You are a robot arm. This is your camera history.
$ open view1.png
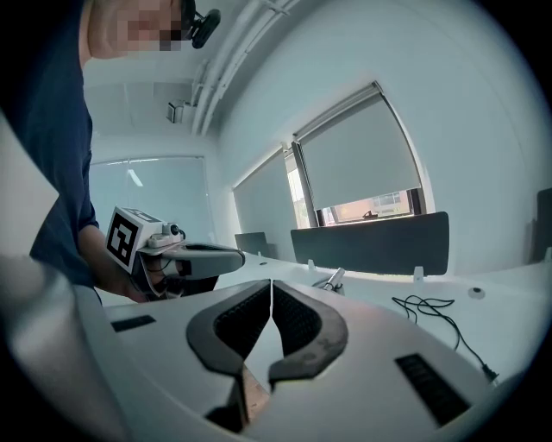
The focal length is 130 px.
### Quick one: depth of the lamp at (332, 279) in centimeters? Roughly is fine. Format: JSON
{"estimate_cm": 17}

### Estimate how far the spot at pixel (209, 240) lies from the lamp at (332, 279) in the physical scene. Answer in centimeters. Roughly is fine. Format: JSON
{"estimate_cm": 197}

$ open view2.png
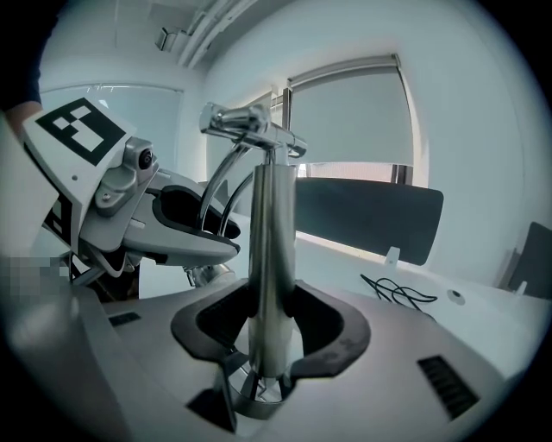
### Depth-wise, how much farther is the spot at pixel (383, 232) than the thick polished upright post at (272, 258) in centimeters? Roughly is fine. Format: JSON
{"estimate_cm": 27}

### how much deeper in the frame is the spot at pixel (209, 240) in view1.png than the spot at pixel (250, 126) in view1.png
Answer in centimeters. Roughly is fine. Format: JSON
{"estimate_cm": 61}

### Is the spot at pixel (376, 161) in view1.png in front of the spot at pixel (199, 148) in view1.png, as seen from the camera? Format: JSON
{"estimate": true}

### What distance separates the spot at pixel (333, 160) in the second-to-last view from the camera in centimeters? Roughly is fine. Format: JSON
{"estimate_cm": 78}

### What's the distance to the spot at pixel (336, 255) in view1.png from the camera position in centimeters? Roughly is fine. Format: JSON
{"estimate_cm": 62}

